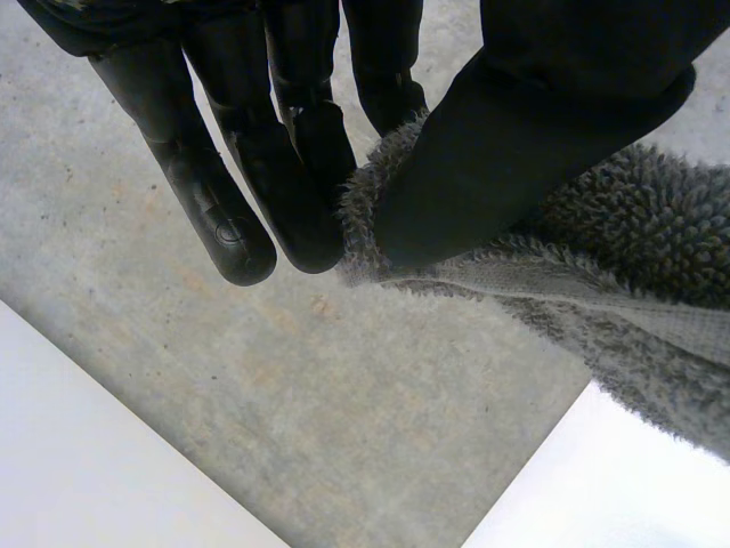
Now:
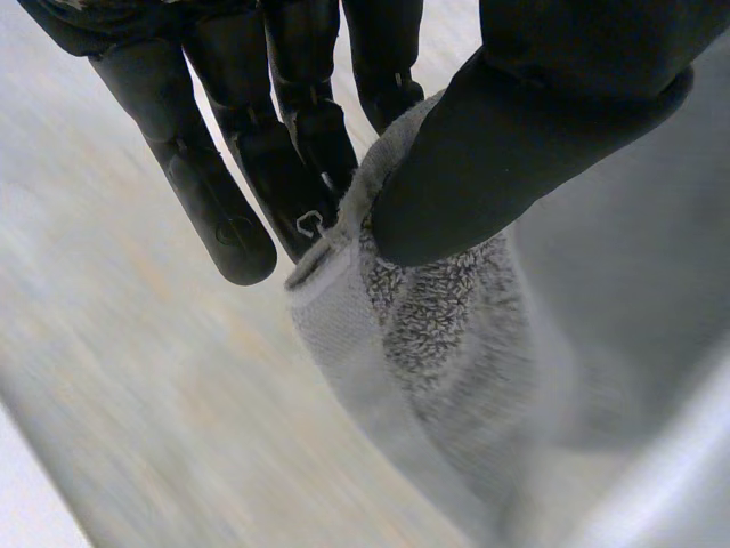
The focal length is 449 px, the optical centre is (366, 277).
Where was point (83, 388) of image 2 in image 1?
[171, 378]
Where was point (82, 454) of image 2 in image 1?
[185, 423]
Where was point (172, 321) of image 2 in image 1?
[223, 316]
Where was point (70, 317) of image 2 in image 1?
[144, 327]
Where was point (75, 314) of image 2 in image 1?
[148, 324]
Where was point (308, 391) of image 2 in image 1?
[339, 351]
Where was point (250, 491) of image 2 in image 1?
[311, 428]
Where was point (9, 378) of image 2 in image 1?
[115, 379]
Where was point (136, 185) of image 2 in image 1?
[163, 210]
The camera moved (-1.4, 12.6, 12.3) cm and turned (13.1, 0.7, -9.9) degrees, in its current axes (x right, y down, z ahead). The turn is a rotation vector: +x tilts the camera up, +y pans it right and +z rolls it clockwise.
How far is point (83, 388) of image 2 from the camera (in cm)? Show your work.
Same point in image 1: (171, 378)
Lens distortion: small
Corrected for the turn = (171, 378) rotated by (-13.1, -0.7, 9.9) degrees = (125, 454)
Shift in y = 454 - 388 = 66 px
Pixels from centre = 454 - 277 = 177 px
Depth = (focal length × move down - pixels from centre × move ahead) / shift = (449 × 12.6 - 177 × 12.3) / 66 = (5657.4 - 2177.1) / 66 = 3480.3 / 66 = 52.7 cm
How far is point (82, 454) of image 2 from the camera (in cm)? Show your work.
Same point in image 1: (185, 423)
Lens distortion: small
Corrected for the turn = (185, 423) rotated by (-13.1, -0.7, 9.9) degrees = (126, 509)
Shift in y = 509 - 454 = 55 px
Pixels from centre = 509 - 277 = 232 px
Depth = (focal length × move down - pixels from centre × move ahead) / shift = (449 × 12.6 - 232 × 12.3) / 55 = (5657.4 - 2853.6) / 55 = 2803.8 / 55 = 51.0 cm
